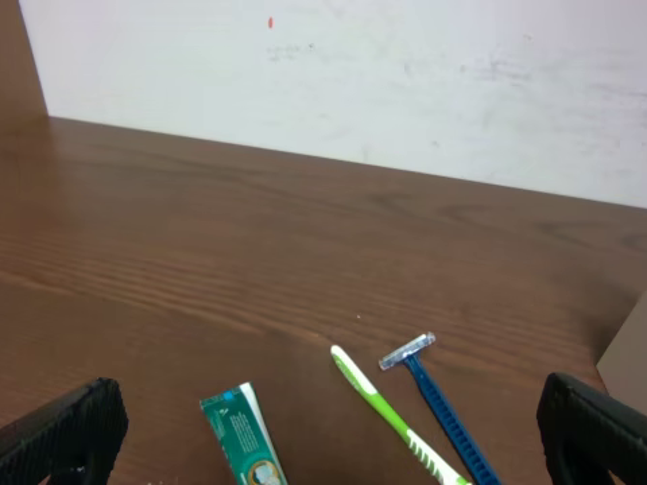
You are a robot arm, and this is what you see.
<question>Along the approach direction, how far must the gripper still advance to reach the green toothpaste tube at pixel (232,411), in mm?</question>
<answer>Moving straight along its axis, the tool tip reaches the level of the green toothpaste tube at pixel (232,411) after 121 mm.</answer>
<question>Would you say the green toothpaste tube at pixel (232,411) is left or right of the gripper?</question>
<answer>To bring the tool in line with the green toothpaste tube at pixel (232,411), nudge it left.</answer>
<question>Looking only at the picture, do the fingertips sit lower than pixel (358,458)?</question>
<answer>No.</answer>
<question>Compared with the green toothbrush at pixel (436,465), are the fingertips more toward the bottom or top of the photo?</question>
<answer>The fingertips are nearer the top of the photo than the green toothbrush at pixel (436,465).</answer>
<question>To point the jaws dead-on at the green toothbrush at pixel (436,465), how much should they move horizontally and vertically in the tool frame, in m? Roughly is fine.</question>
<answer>The sideways and vertical offset from the gripper's axis to the green toothbrush at pixel (436,465) is 0.07 m to the right and 0.15 m down.</answer>
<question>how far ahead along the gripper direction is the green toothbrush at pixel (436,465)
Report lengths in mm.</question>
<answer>Measured along the approach axis, the fingertips are short of the green toothbrush at pixel (436,465) by 94 mm.</answer>
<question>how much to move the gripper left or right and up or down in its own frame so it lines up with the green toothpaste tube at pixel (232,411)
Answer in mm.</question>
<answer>To line the gripper up with the green toothpaste tube at pixel (232,411) in its own frame, it should move 53 mm to the left and 135 mm down.</answer>
